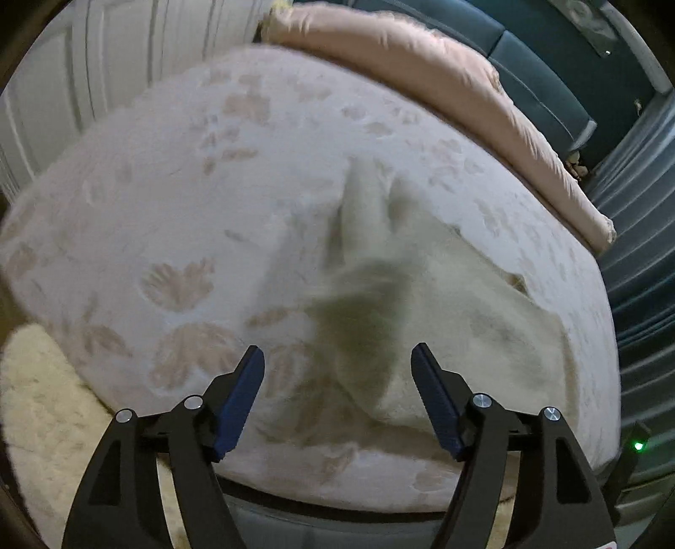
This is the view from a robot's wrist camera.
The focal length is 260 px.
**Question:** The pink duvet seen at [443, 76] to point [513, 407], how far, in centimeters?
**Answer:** It comes to 80.6 cm.

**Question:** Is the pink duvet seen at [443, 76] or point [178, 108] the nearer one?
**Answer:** Point [178, 108] is closer.

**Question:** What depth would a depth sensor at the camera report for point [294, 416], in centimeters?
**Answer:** Depth: 18.3 cm.

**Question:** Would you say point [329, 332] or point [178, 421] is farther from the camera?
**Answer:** Point [329, 332] lies farther out.

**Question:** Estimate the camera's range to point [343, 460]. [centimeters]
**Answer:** Its depth is about 17.9 cm.

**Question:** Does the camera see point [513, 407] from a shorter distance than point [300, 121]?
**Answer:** Yes

